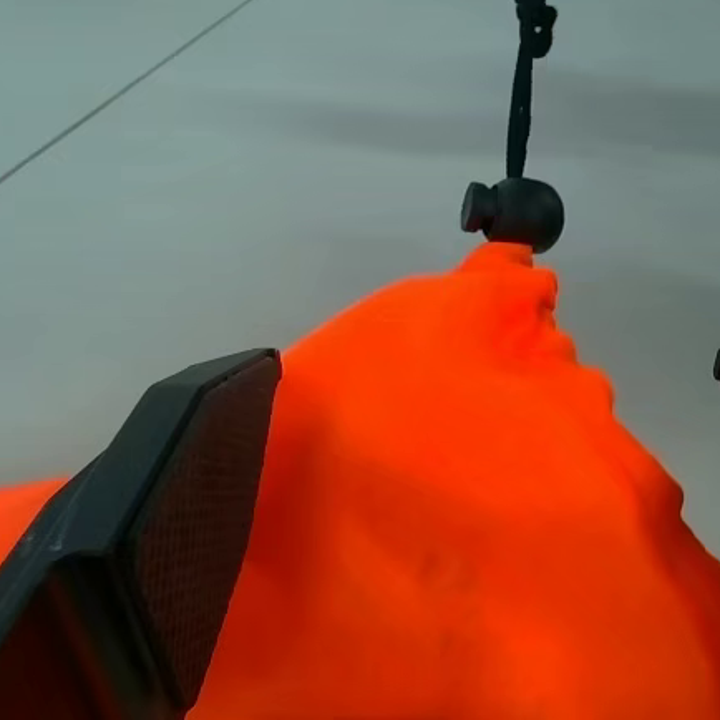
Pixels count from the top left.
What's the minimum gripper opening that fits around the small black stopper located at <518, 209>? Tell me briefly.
It measures about 0.014 metres.

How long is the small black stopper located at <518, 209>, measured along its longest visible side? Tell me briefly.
That's around 0.022 metres.

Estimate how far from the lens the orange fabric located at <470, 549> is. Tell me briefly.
The orange fabric located at <470, 549> sits about 0.095 metres away.

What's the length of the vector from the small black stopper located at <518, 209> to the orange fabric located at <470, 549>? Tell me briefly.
Just about 0.074 metres.

